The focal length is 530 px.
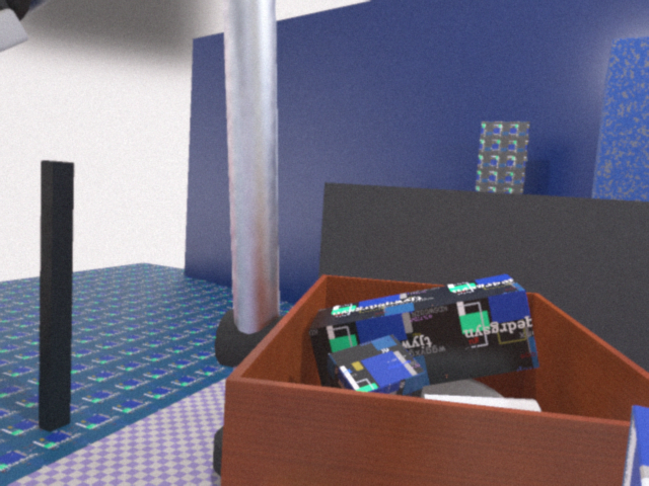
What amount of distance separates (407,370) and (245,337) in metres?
0.151

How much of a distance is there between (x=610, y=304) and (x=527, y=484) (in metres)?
0.632

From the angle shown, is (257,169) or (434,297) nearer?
(257,169)

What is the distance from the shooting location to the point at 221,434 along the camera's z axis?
1.683ft

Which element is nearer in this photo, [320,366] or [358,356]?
[358,356]

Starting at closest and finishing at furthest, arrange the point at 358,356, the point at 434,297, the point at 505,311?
the point at 358,356
the point at 505,311
the point at 434,297

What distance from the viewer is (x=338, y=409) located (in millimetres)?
285

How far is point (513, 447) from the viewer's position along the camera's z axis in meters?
0.274

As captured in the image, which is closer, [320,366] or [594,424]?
[594,424]

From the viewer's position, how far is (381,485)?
286mm

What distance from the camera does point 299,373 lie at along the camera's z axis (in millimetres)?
506

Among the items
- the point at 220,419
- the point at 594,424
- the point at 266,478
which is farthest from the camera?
the point at 220,419

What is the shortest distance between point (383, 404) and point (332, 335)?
0.219 meters

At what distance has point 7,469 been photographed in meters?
1.846

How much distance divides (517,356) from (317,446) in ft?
0.862

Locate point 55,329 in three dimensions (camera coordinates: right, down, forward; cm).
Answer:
(-106.3, 34.2, 209.5)

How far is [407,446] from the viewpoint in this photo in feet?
0.924

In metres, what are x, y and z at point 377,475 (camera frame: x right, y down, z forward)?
(0.029, 0.125, 0.285)

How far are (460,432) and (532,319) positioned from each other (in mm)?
388

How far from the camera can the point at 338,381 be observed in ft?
1.417

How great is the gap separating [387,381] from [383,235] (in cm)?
56.2

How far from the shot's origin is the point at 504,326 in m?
0.479

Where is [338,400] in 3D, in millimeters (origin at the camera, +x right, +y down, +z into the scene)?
(7, 85, 284)
